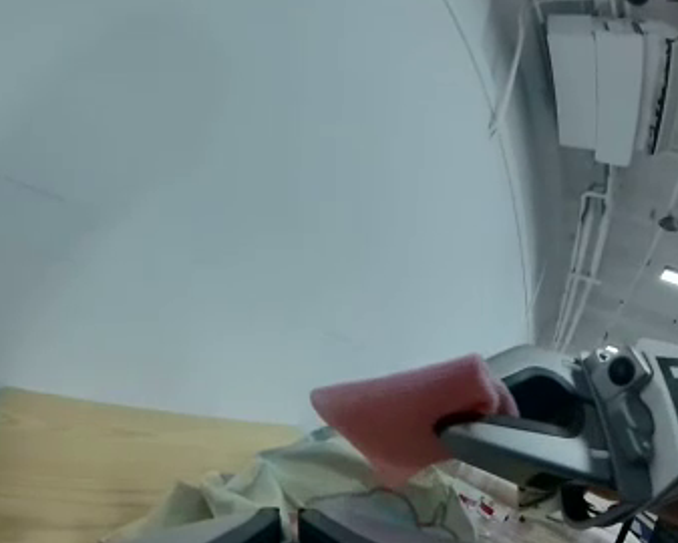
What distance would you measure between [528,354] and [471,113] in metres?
1.230

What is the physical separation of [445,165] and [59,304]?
1.077 meters

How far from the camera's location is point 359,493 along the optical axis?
206 millimetres

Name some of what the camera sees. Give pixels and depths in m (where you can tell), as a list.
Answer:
- pink cloth (407, 413): 0.146 m
- umbrella (248, 491)

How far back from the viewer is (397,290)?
90.0 cm

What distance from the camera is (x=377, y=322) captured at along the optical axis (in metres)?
0.846

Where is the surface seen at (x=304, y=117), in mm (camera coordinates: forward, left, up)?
(566, 56, 290)

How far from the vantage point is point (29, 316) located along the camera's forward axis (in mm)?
260

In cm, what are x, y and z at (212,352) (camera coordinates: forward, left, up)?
(47.0, 21.5, -13.2)

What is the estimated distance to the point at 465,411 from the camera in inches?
5.34

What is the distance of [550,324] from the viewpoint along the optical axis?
435.1 centimetres

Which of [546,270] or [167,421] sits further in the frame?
[546,270]

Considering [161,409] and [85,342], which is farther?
[161,409]

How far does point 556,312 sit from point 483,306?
134.85 inches

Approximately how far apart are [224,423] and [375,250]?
0.540 m

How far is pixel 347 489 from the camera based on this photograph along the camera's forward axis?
0.684 feet

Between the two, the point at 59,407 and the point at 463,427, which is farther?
the point at 59,407

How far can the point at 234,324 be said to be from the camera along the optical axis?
0.499 m
